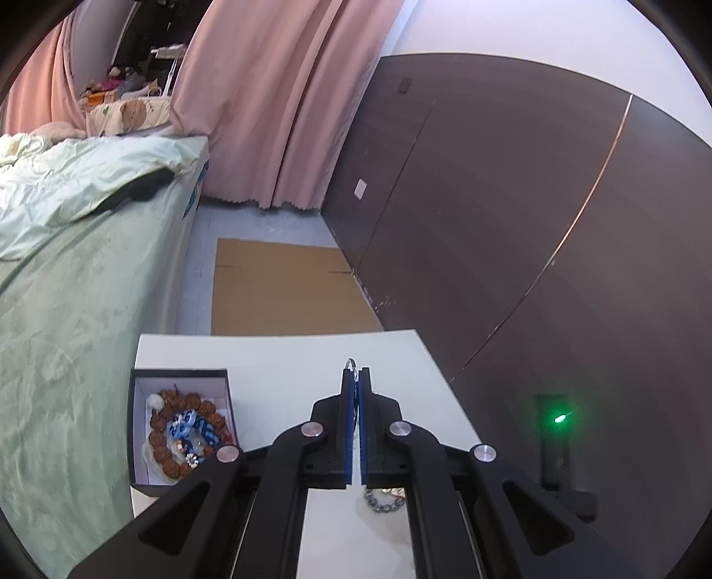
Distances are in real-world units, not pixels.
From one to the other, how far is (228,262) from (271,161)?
66.1 centimetres

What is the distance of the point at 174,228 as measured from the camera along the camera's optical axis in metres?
0.587

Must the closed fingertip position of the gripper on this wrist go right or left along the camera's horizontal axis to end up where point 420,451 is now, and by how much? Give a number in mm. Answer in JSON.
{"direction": "right", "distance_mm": 18}

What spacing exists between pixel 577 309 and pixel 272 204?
1.668 meters

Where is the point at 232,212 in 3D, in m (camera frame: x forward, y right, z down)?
(1.499, -0.759, -0.571)

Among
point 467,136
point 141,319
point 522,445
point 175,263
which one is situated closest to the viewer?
point 141,319

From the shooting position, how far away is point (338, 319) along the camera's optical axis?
3.711 feet

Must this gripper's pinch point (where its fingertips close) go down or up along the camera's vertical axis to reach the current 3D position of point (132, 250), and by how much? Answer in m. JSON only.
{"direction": "up", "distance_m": 0.140}

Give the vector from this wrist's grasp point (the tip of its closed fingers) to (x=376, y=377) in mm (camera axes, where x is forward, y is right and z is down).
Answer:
(258, 30, 70)

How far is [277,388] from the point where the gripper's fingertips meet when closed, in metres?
0.223

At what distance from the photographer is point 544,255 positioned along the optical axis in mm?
572

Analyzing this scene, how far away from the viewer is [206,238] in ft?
4.027

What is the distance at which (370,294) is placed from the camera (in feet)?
4.254

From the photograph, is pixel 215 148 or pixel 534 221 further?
pixel 215 148

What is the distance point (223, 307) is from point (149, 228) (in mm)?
533

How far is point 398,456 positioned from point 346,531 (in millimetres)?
235

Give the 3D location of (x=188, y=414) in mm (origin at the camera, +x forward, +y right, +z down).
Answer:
(221, -168, 109)

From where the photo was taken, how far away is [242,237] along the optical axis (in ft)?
4.392

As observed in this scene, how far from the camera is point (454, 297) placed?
0.854 meters

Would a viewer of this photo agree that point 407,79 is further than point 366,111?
No

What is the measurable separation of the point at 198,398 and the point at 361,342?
0.850ft

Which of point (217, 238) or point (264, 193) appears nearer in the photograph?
point (217, 238)

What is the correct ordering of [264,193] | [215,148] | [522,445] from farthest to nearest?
[264,193] → [215,148] → [522,445]

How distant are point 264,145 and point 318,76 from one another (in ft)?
1.671

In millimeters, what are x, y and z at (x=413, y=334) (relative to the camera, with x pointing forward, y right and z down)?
(485, 103, 52)

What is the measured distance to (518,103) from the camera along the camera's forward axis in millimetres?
558

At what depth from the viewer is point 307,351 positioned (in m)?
0.379
